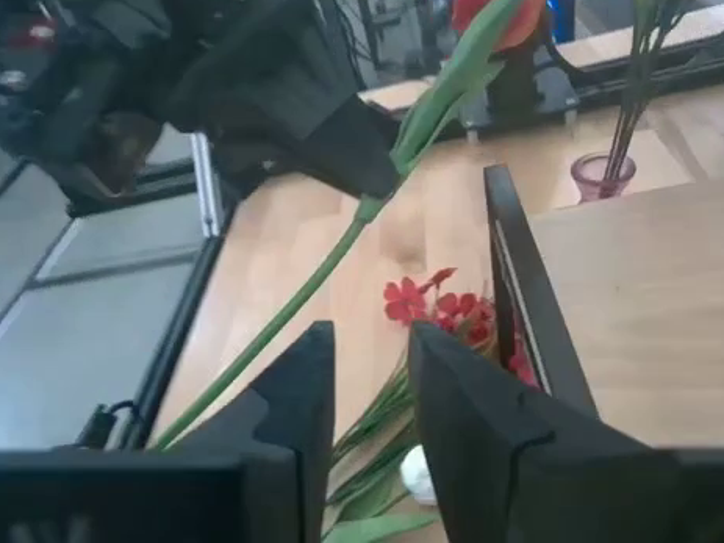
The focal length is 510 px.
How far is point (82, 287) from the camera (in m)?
2.09
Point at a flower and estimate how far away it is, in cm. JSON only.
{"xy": [404, 298], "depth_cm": 42.1}
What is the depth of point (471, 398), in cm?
7.4
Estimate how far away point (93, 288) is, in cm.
205.2
